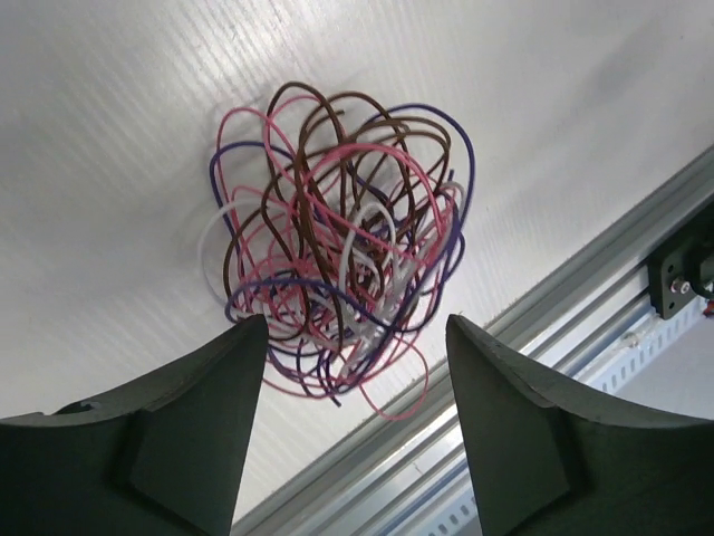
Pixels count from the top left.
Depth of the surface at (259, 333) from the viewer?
About 140 millimeters.
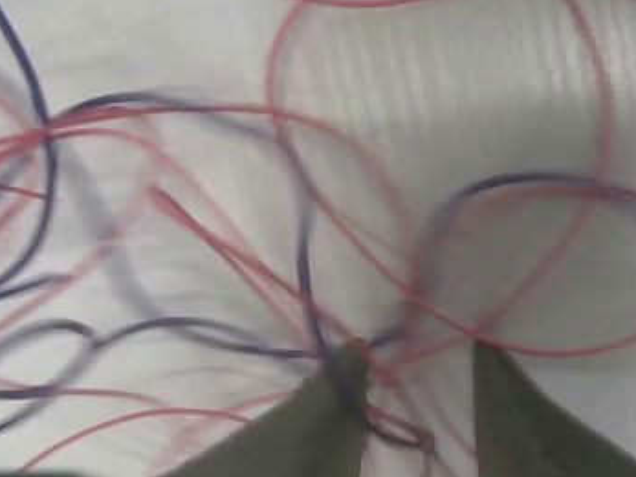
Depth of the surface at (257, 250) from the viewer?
About 169 millimeters.
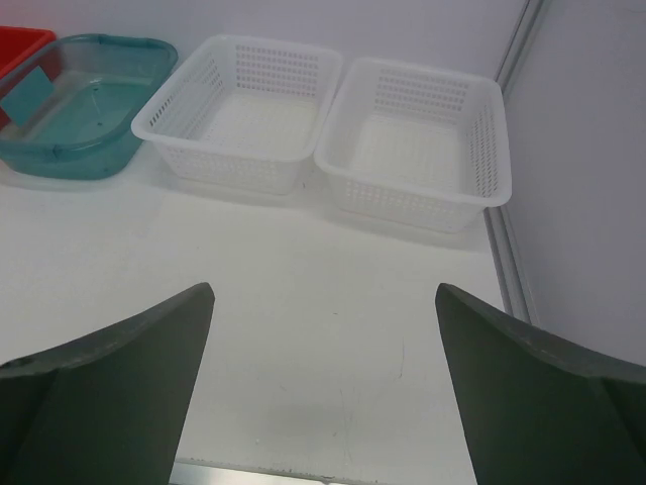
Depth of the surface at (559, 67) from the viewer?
About 606 millimeters.
